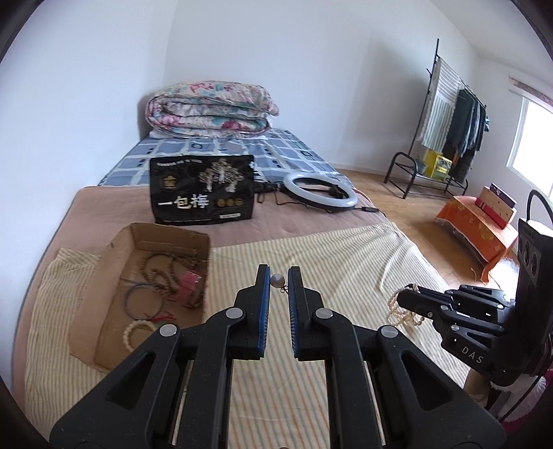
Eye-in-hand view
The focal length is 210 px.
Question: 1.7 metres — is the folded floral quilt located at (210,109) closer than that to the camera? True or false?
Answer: true

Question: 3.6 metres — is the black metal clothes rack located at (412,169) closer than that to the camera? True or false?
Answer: true

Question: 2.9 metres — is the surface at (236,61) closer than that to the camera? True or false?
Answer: true

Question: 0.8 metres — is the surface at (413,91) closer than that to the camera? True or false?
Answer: false

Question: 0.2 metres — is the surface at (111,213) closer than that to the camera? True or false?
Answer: false

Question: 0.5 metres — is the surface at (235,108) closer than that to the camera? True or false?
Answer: false

